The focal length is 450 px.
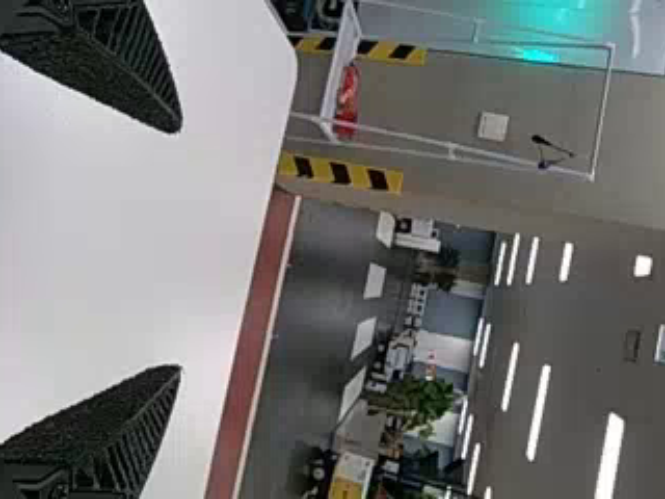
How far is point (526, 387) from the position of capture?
22.372 feet

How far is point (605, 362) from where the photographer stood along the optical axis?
4.030 meters

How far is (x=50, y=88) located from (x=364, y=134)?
1.900 m

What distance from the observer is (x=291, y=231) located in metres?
3.388

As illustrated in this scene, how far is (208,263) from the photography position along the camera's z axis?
526mm

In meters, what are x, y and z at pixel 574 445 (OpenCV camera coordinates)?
(2.454, 1.993, 4.383)

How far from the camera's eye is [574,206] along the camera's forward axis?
1896 millimetres

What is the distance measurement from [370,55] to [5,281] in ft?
7.122

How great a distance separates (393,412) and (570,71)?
7581mm

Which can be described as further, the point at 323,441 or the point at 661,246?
the point at 323,441

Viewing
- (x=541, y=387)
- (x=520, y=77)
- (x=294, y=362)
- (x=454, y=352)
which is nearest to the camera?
(x=520, y=77)

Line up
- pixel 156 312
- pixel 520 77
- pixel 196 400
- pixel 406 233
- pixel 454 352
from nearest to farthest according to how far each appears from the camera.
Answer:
pixel 156 312
pixel 196 400
pixel 520 77
pixel 406 233
pixel 454 352

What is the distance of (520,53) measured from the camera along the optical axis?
2.027m

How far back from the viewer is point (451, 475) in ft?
20.024

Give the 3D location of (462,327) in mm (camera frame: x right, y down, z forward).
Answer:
(4107, 2457, 13958)

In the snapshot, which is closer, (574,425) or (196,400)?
(196,400)

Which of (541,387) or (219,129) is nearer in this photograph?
(219,129)

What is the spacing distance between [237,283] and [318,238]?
11.571ft

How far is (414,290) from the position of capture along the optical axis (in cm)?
1426.4

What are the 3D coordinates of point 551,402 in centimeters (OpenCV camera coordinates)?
(274.1, 191.1, 543.4)

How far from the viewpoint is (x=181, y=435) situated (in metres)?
0.544

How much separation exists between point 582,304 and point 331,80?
14.584 ft

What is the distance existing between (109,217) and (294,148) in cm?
191.8
